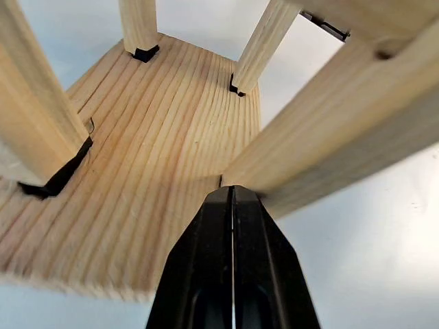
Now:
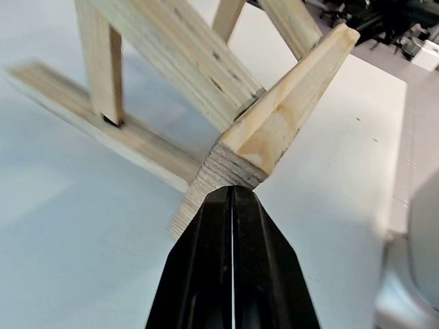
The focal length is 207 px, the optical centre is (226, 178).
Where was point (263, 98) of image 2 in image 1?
moved
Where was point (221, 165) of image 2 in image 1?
moved
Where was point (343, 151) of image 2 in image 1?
[430, 193]
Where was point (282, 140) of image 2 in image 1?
moved
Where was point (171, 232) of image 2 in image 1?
hidden
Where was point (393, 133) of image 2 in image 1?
out of view
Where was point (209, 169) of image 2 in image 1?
moved
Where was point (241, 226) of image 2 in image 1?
on the gripper
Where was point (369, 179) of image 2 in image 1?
out of view
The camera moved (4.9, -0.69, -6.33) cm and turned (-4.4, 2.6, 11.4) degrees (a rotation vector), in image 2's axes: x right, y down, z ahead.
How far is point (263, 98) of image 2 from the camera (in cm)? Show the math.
In image 1: it moved, so can't triangulate
Depth ~ 10.9 cm
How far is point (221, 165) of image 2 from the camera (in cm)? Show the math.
In image 1: it moved, so can't triangulate
Depth ~ 9.5 cm
